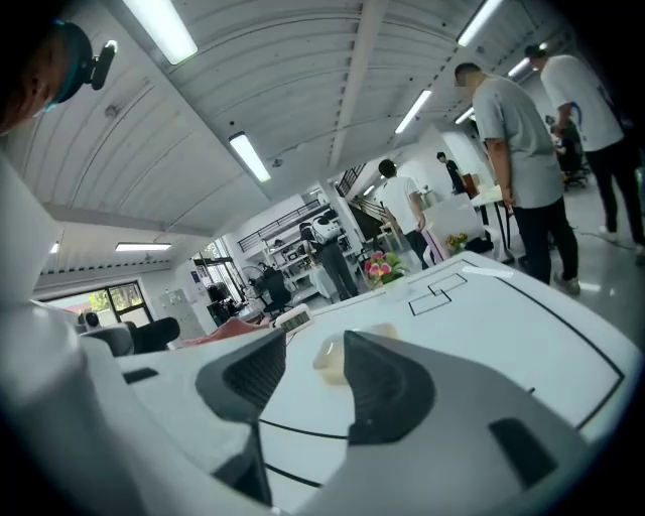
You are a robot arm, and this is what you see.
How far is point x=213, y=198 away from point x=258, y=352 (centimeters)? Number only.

333.3

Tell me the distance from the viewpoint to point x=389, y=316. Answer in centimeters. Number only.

35.5

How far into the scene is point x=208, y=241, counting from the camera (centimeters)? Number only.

350.8

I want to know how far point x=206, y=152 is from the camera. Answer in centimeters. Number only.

151.5

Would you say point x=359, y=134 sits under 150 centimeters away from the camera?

No

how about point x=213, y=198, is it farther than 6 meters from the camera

No

